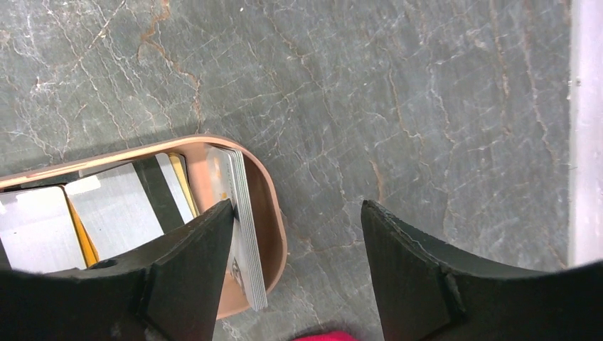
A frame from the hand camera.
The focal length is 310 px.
Which is further off, the spot at (x=140, y=233) or the spot at (x=146, y=309)? -> the spot at (x=140, y=233)
Estimate depth: the spot at (x=320, y=39). -> 7.8 inches
From the camera's viewpoint, is the spot at (x=317, y=295) closer in than the spot at (x=134, y=170)? Reply YES or NO. -> NO
What's the camera's distance to the spot at (x=523, y=121)? -> 9.7 inches
What is the direct line distance between the spot at (x=146, y=309) and the spot at (x=320, y=39)? -> 7.2 inches
Estimate the camera's range to the spot at (x=414, y=87). -> 8.7 inches
